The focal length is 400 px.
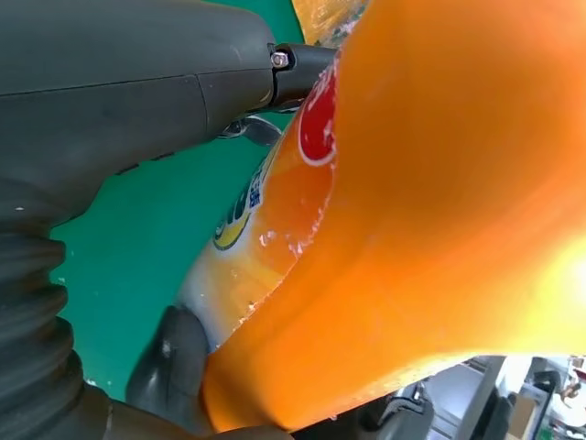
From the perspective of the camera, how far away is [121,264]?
289mm

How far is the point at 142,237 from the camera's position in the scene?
0.29 metres

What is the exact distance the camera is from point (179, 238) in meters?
0.31

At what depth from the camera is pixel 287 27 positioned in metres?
0.33

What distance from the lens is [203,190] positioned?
0.32m

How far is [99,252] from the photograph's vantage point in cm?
27.7

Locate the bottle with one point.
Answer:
[504, 202]
